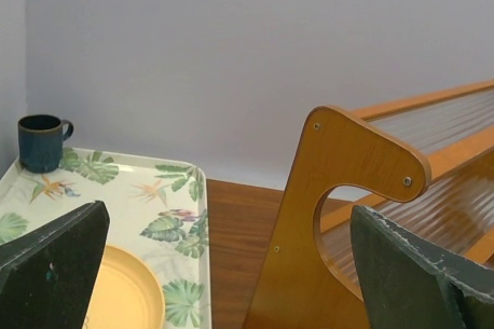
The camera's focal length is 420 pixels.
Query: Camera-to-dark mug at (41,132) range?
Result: 63.3 cm.
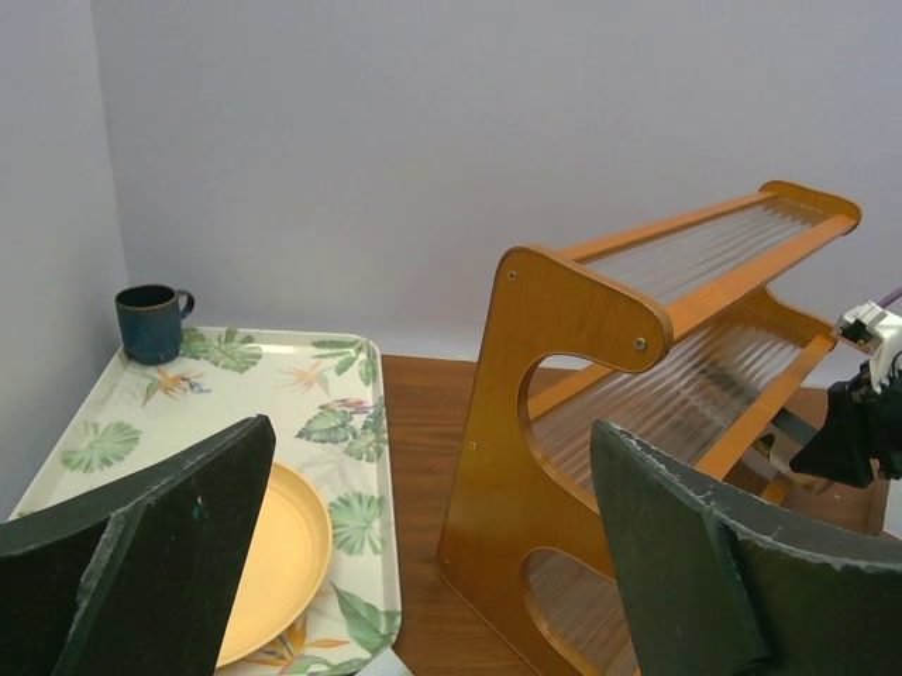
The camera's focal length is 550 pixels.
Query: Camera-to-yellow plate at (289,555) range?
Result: 45.1 cm.
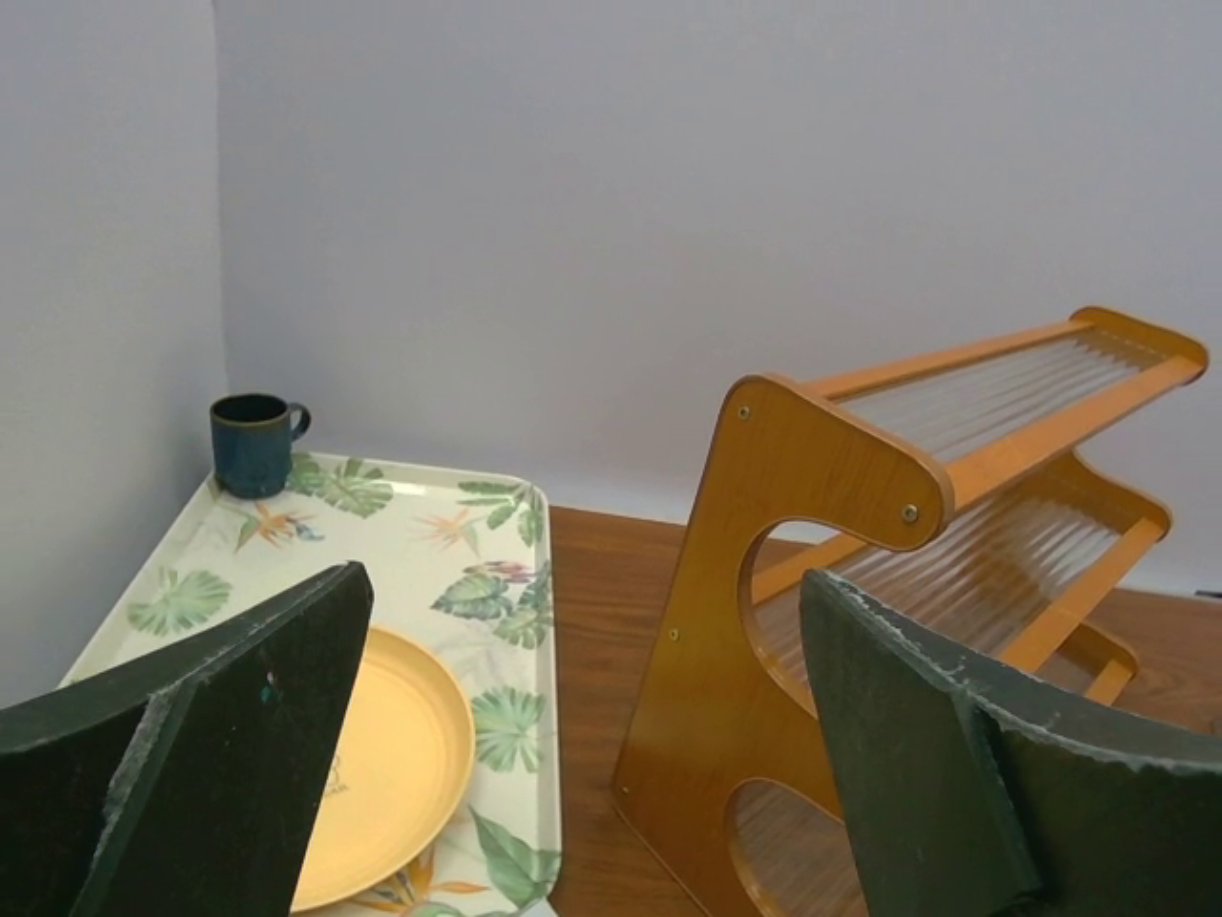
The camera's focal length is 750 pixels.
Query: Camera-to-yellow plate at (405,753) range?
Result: 46.3 cm.
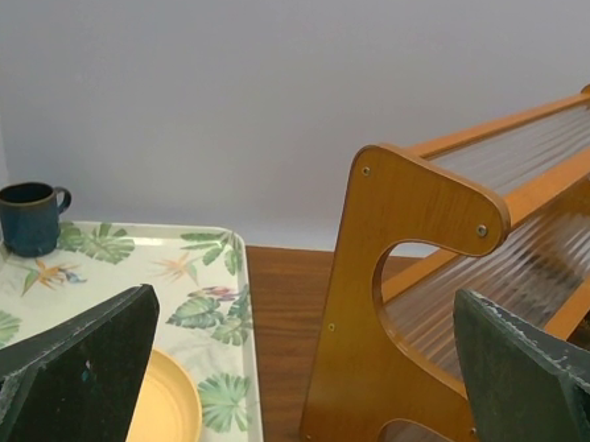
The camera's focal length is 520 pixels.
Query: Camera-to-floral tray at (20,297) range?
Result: 57.9 cm.
